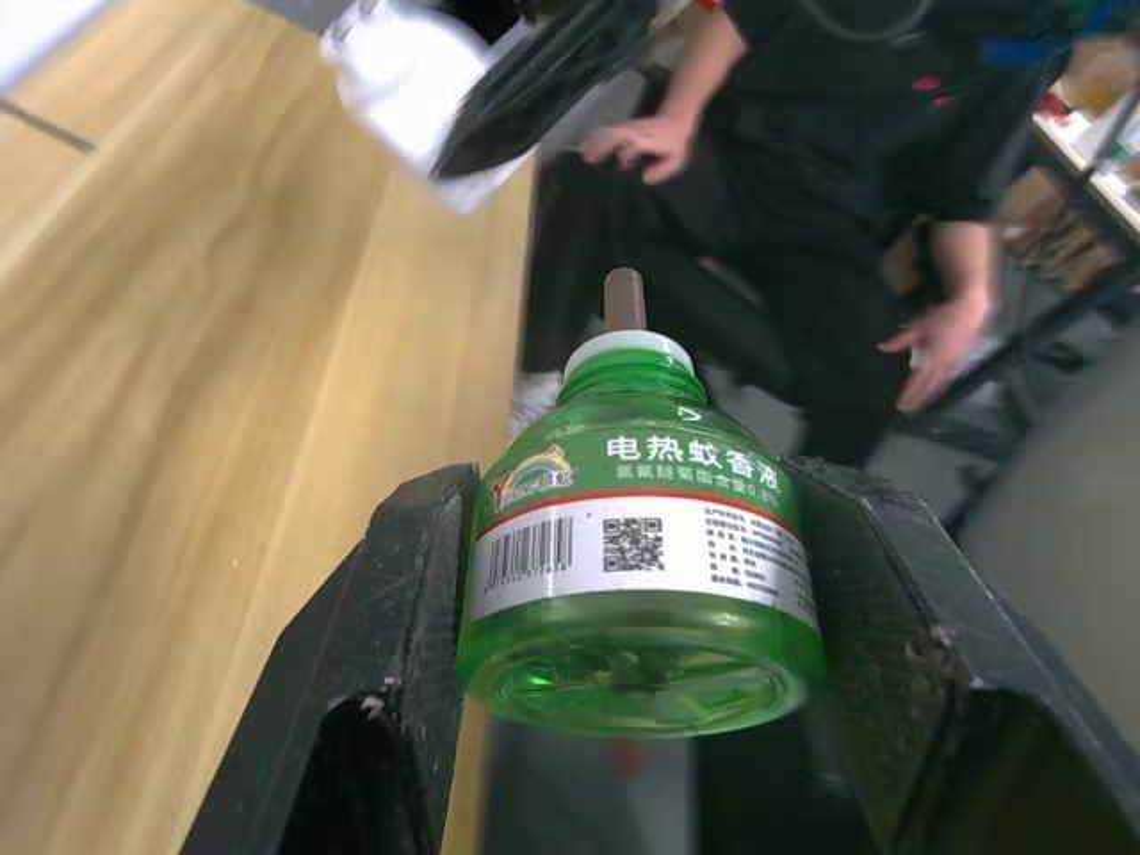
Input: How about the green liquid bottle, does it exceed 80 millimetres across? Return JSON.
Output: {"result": false}
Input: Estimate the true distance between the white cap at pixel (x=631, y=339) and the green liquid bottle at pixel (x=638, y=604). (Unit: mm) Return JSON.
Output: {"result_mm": 49}
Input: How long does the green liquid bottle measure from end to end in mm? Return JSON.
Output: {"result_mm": 56}
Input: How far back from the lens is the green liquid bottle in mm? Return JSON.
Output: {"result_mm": 67}
